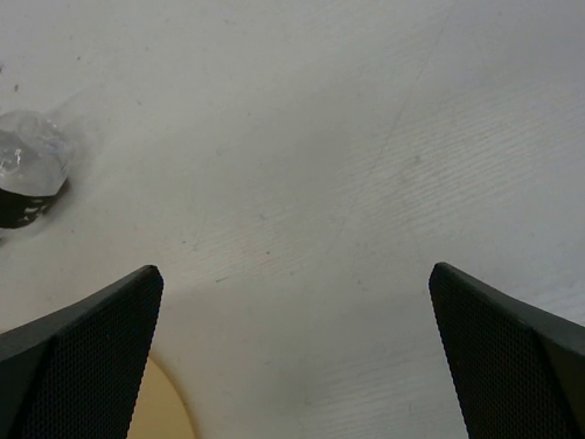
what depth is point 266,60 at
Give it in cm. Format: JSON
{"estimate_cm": 30.7}

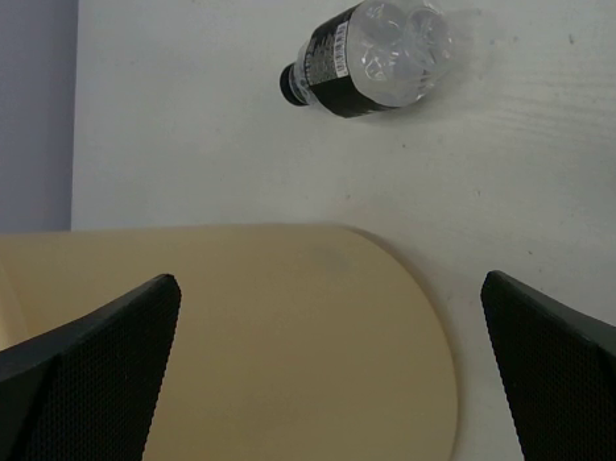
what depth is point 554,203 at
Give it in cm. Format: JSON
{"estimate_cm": 26.1}

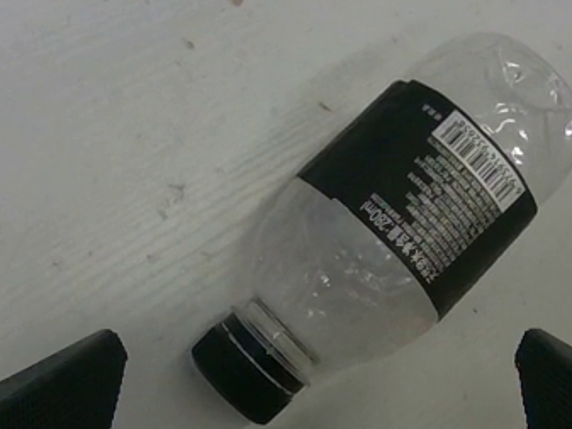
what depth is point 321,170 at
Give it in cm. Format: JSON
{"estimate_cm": 18.6}

